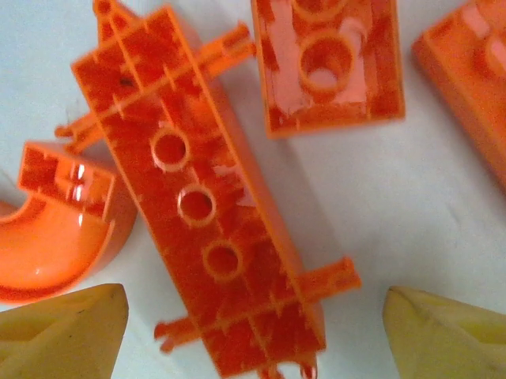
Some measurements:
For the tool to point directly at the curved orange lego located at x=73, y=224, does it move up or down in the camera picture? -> Up.
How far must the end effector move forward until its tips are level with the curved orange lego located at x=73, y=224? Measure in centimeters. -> 1.4 cm.
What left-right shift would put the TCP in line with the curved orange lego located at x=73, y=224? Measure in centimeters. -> Left by 5.9 cm.
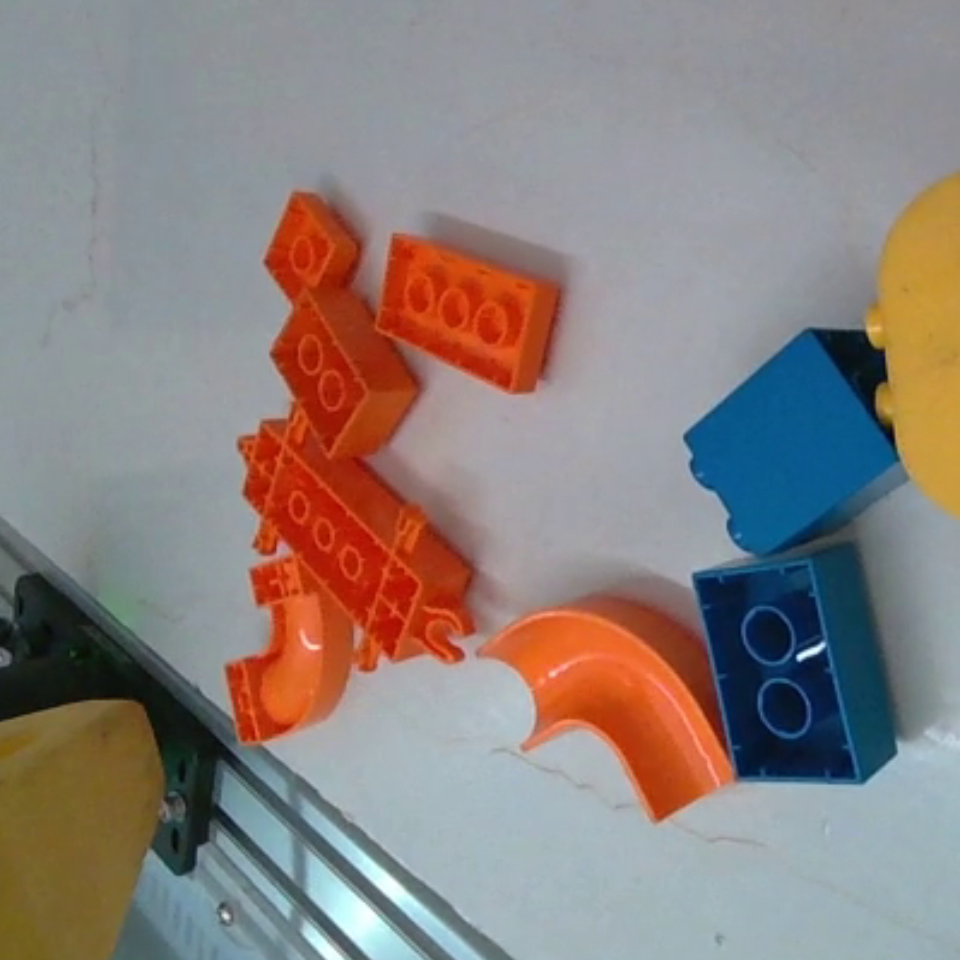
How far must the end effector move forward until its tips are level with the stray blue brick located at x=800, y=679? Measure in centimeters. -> 8.8 cm.
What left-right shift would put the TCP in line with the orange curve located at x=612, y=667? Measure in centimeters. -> Left by 0.2 cm.
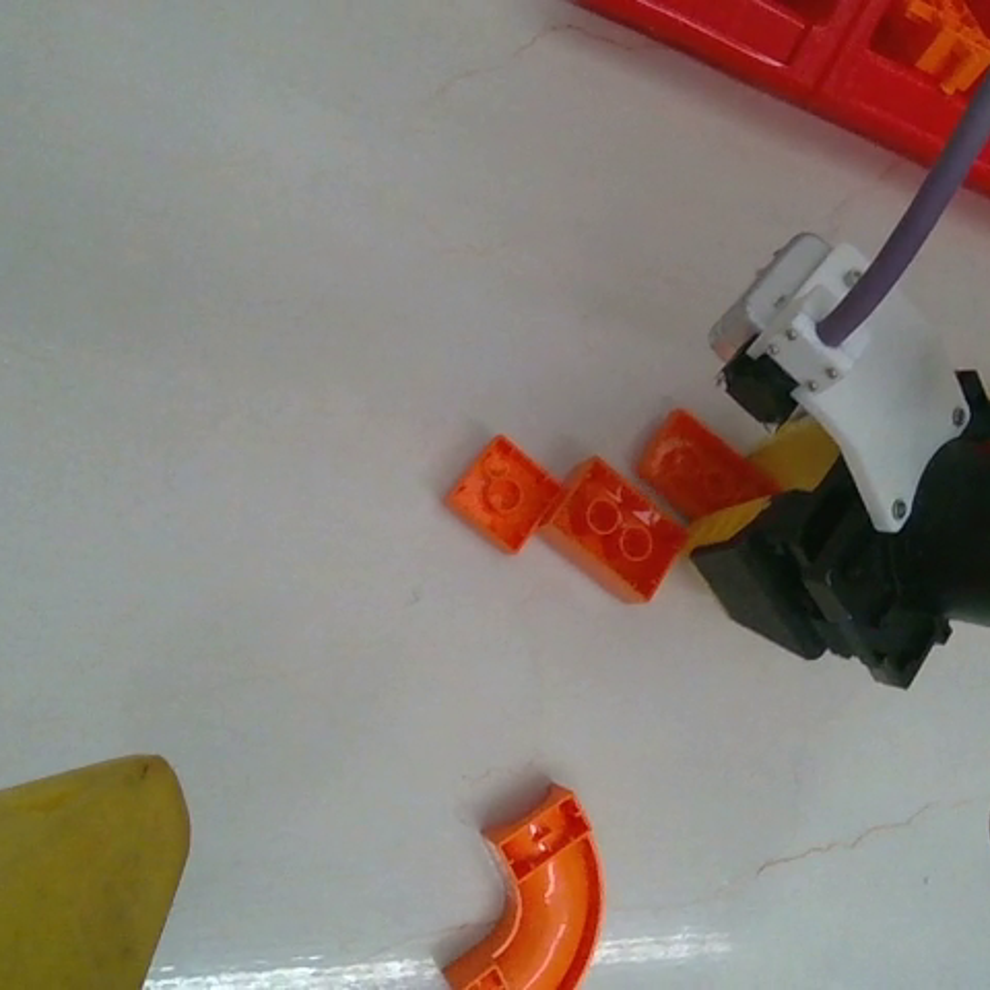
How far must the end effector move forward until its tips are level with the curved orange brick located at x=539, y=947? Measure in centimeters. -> 10.8 cm.
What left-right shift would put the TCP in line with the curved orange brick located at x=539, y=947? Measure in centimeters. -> Left by 1.4 cm.
